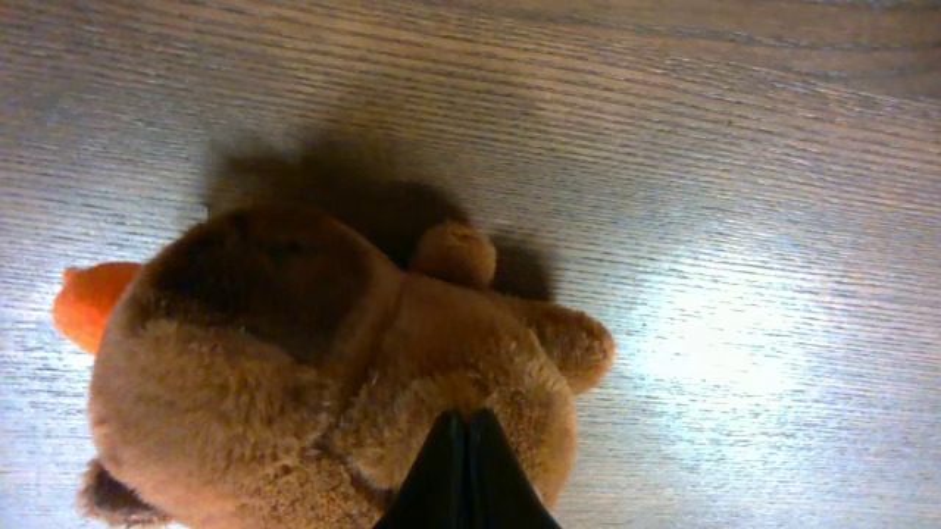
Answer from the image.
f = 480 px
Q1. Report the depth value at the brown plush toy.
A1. Around 9.8 cm

